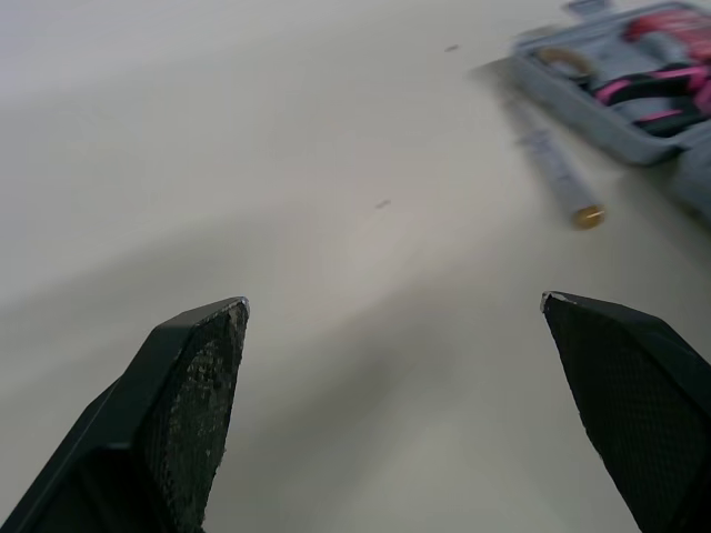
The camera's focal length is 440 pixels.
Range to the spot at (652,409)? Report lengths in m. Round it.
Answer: 0.07 m.
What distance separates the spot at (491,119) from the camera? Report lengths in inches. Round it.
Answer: 10 in.
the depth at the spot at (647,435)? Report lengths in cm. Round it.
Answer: 7 cm.
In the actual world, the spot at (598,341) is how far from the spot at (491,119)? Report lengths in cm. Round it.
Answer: 20 cm.
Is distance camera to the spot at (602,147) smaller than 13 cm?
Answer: No.
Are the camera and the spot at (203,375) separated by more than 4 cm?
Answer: Yes.
